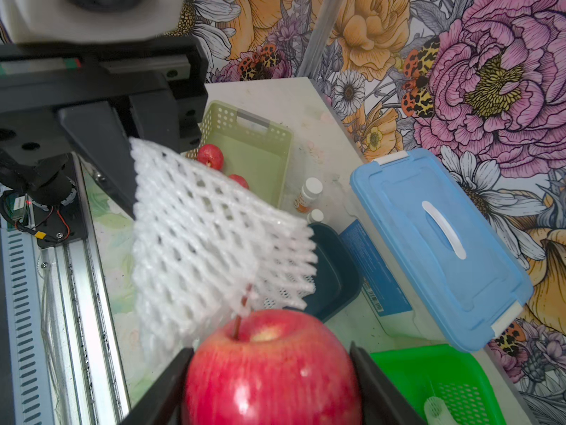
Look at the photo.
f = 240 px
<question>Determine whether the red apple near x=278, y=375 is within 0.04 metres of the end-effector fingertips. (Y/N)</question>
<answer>Y</answer>
